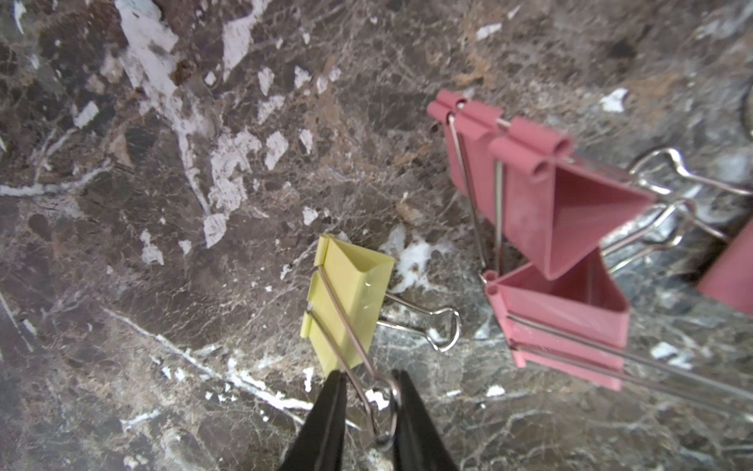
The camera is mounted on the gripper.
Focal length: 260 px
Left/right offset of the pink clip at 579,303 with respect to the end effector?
Around 0.055 m right.
